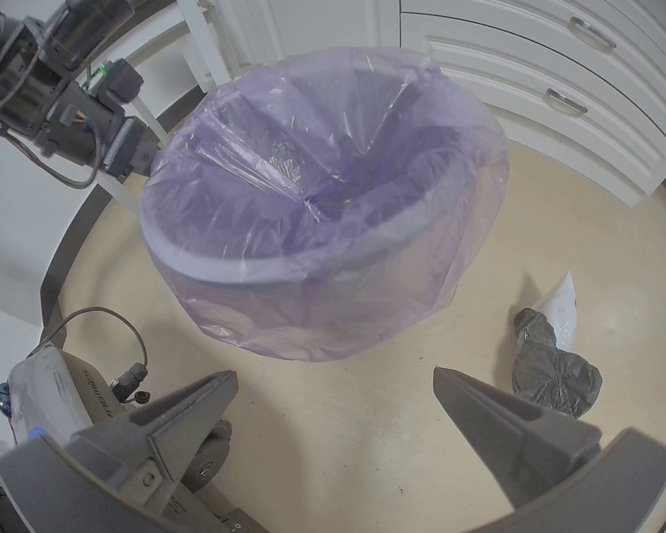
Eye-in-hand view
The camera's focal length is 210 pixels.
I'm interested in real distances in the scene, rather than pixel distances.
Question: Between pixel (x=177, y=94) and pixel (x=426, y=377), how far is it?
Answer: About 1367 mm

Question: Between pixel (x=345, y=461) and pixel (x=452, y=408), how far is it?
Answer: About 245 mm

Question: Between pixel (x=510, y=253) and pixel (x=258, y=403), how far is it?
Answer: About 466 mm

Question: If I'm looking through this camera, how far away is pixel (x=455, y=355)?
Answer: About 256 mm

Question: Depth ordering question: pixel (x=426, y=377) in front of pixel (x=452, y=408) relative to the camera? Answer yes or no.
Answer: No

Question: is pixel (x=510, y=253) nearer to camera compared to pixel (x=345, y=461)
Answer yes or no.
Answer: No

